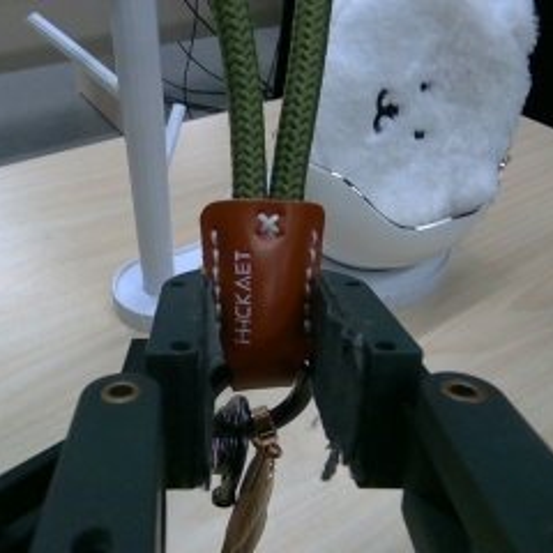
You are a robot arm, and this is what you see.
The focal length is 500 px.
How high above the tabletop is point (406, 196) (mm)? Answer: 72 mm
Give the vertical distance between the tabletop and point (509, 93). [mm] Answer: 127 mm
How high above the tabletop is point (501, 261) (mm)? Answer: 0 mm
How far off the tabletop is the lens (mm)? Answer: 229 mm
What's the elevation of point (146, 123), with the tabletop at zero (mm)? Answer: 124 mm
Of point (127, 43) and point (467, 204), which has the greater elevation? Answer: point (127, 43)
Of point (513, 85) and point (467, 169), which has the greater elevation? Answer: point (513, 85)
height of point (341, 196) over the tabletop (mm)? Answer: 83 mm
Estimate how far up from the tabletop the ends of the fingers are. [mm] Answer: 148 mm
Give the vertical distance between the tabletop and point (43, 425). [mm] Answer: 0 mm
